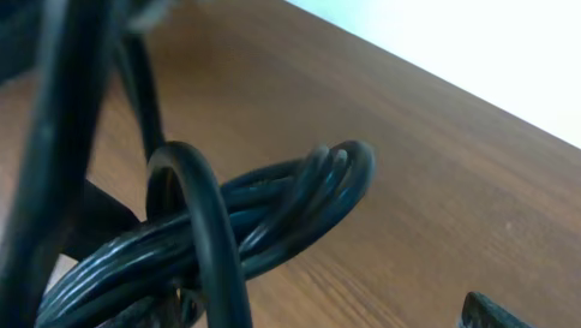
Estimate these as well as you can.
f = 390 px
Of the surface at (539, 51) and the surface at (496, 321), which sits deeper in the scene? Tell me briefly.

The surface at (539, 51), by depth.

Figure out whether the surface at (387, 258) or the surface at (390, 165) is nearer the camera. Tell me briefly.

The surface at (387, 258) is closer to the camera.

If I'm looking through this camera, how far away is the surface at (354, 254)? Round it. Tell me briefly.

46 centimeters, roughly.

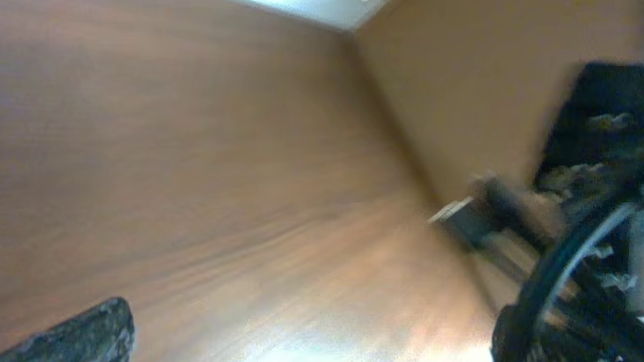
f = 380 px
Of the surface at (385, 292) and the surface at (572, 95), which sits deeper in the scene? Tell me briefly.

The surface at (385, 292), by depth.

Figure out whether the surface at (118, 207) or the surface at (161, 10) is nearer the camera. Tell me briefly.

The surface at (118, 207) is closer to the camera.

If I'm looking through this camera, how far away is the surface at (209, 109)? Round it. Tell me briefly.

49 centimeters, roughly.

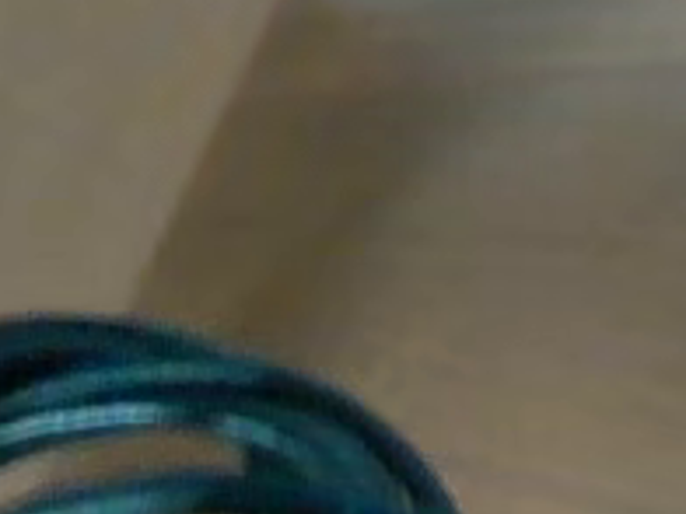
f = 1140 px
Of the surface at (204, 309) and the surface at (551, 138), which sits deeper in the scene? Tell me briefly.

The surface at (204, 309), by depth.

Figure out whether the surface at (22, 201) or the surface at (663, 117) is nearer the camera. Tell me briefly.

The surface at (663, 117) is closer to the camera.

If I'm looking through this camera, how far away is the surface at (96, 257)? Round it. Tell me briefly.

99 centimeters, roughly.

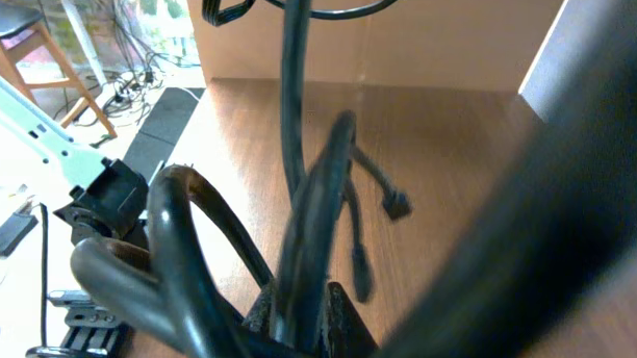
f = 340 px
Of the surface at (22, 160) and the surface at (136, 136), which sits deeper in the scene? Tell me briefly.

The surface at (136, 136), by depth.

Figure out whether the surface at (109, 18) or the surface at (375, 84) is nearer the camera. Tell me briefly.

The surface at (375, 84) is closer to the camera.

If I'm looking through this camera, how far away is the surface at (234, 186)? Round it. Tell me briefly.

60 centimeters, roughly.

